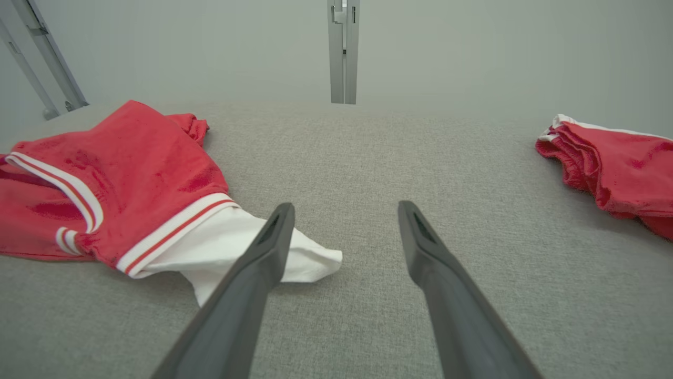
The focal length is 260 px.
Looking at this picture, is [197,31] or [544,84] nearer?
[544,84]

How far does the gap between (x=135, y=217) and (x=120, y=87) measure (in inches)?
40.44

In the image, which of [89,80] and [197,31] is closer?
[197,31]

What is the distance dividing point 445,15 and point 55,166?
75.3 cm

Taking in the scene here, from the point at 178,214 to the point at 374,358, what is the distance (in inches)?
6.28

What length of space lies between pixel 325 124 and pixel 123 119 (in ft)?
0.776

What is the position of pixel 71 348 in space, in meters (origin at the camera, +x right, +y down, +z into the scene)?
(-0.183, 0.113, 0.169)

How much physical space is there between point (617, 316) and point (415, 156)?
21.1 centimetres

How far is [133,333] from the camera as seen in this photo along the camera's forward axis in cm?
17.4

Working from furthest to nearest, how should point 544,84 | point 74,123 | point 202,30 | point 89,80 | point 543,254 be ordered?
point 89,80, point 202,30, point 544,84, point 74,123, point 543,254

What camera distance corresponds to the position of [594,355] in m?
0.150

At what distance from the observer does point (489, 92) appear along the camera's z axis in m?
0.682

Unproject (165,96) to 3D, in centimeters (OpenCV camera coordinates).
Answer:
(-59.2, -31.6, 89.8)

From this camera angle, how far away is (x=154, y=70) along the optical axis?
2.780ft

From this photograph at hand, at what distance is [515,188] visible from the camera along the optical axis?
26.0 centimetres

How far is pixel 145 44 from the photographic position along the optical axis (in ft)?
2.622

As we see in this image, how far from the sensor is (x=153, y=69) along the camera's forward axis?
2.785 feet

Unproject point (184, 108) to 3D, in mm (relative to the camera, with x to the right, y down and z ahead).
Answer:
(-262, -138, 452)

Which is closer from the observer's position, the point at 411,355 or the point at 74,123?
the point at 411,355

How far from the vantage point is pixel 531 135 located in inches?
14.12

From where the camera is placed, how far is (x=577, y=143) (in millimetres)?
252

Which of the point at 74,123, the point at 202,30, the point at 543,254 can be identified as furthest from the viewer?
the point at 202,30

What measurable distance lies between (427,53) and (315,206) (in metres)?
0.610
